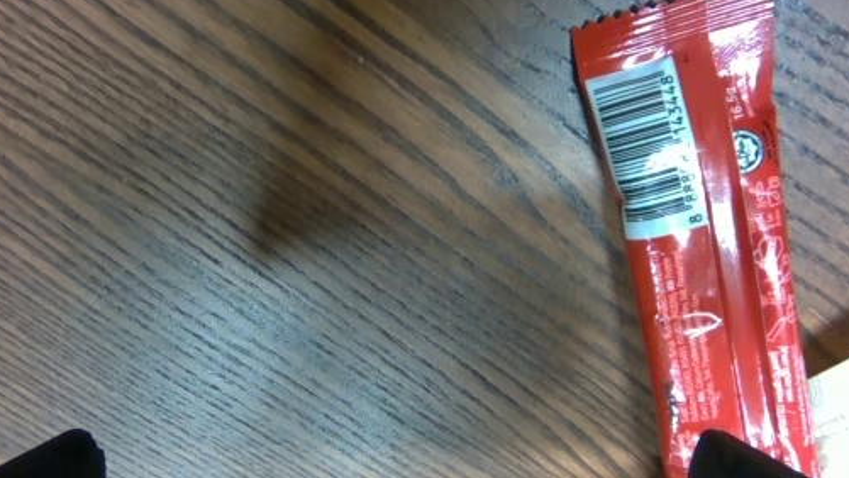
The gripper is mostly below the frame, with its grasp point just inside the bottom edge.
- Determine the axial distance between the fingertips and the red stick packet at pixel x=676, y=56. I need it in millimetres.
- Along where the gripper points, the separation between its tips and the red stick packet at pixel x=676, y=56 is 37 millimetres.
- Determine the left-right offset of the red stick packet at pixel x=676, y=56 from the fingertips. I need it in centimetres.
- The lateral offset of the red stick packet at pixel x=676, y=56 from the gripper fingertips is 5 centimetres right.
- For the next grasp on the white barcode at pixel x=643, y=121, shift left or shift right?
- To center on the white barcode at pixel x=643, y=121, the arm must translate right.
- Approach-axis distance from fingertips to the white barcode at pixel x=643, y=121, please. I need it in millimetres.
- Looking down the gripper's axis, the fingertips are behind the white barcode at pixel x=643, y=121 by 35 millimetres.
